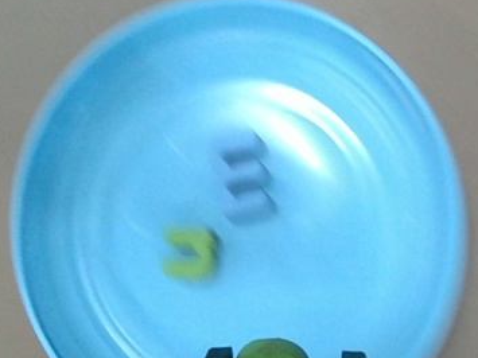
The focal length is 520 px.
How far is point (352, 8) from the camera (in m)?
0.241
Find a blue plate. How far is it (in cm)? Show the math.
Pixel: (247, 119)
Edge pixels: (12, 222), (460, 185)
Apparent size = √((460 - 12)² + (222 - 185)²) = 450 px
Real size ≈ 19.9 cm
Distance from the camera = focal length · real size / apparent size = 520 · 19.9 / 450 = 23.0 cm
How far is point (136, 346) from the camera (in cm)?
24.3
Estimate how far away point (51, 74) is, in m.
0.263
